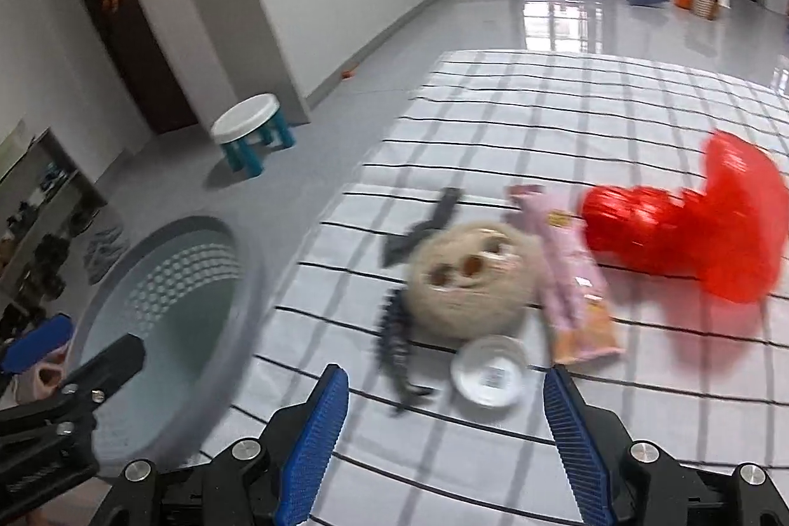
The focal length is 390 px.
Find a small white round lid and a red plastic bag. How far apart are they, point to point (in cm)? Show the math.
Small white round lid: at (488, 375), depth ≈ 20.7 cm
Red plastic bag: at (698, 232), depth ≈ 18.6 cm
Offset across the image ≈ 14.3 cm
Depth offset = 20.7 - 18.6 = 2.1 cm
Total distance = √(offset across the image² + depth offset²) = √(14.3² + 2.1²) = 14.5 cm
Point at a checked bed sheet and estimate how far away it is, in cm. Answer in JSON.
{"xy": [724, 425], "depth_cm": 16.1}
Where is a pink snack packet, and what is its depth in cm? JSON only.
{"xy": [571, 283], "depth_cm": 20.9}
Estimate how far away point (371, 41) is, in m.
1.67
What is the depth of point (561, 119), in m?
0.34
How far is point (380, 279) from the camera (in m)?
0.26
